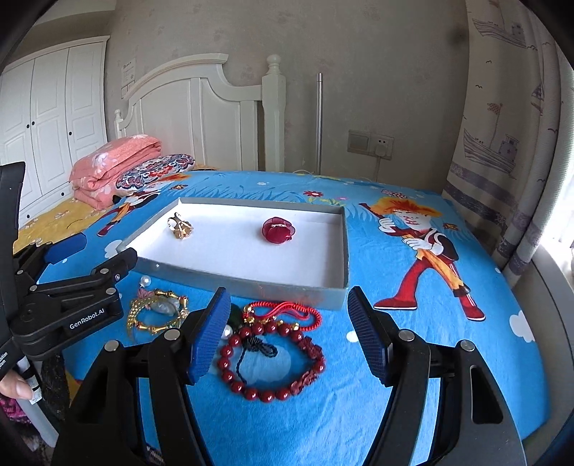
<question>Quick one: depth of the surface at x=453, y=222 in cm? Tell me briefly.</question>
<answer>Somewhere near 36.5 cm.</answer>
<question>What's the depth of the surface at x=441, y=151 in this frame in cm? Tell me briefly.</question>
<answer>Roughly 62.2 cm from the viewpoint.</answer>
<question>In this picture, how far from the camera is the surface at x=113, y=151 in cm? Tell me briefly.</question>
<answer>Maybe 83.8 cm.</answer>
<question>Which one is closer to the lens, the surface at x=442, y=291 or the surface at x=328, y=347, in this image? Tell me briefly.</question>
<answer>The surface at x=328, y=347, by the look of it.</answer>
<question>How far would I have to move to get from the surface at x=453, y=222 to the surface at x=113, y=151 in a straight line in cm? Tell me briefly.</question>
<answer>Roughly 142.2 cm.</answer>
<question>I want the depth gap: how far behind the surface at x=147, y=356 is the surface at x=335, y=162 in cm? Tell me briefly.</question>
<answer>Roughly 76.5 cm farther from the camera.</answer>
